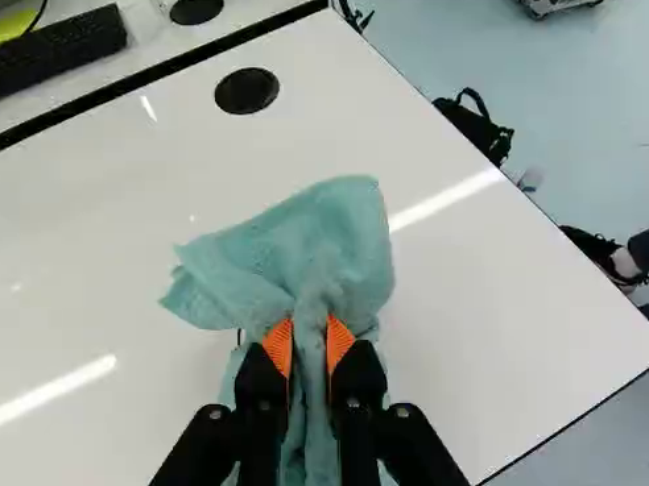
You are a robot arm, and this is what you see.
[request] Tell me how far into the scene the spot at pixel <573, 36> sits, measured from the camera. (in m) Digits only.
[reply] 1.768
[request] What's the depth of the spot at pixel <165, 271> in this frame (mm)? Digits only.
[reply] 323
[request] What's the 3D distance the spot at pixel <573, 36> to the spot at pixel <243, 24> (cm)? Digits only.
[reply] 200.2
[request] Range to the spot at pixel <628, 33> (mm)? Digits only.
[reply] 1764
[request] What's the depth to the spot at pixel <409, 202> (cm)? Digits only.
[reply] 35.8
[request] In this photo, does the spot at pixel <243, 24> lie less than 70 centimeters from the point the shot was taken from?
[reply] Yes.
